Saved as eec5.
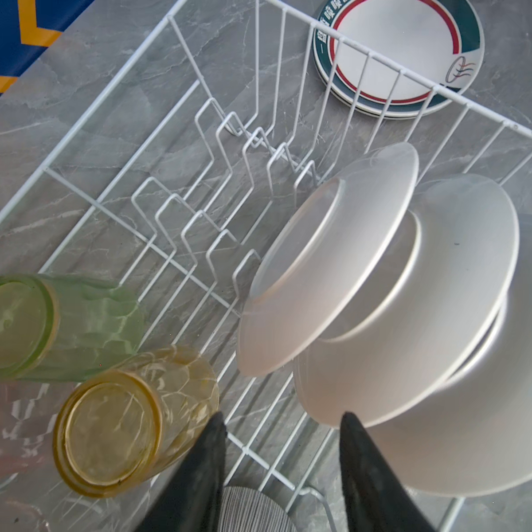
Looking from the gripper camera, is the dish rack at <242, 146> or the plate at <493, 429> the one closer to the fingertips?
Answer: plate
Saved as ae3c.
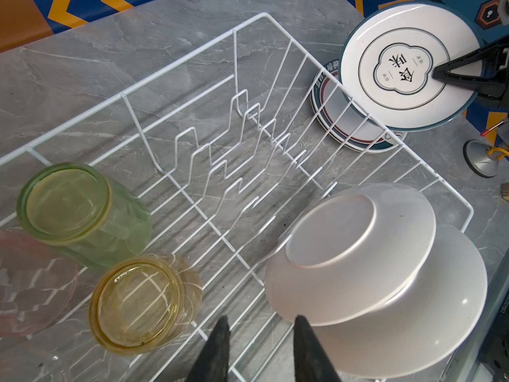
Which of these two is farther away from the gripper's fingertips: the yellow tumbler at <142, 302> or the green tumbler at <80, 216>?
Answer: green tumbler
